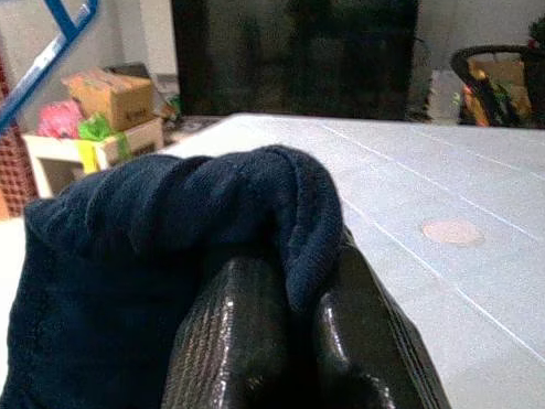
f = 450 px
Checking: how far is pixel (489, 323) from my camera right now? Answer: Around 28.0cm.
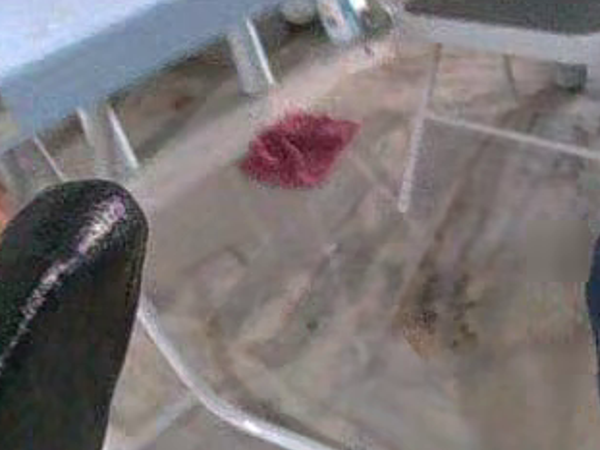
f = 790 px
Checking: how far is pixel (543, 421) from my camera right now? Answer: Around 102.0cm.
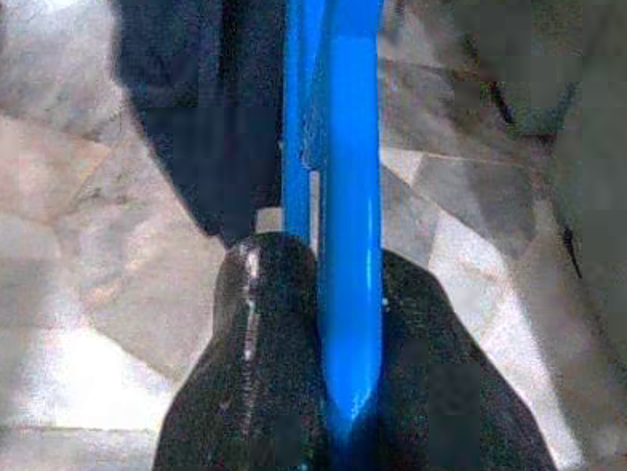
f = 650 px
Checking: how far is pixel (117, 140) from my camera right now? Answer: Around 117.3cm.
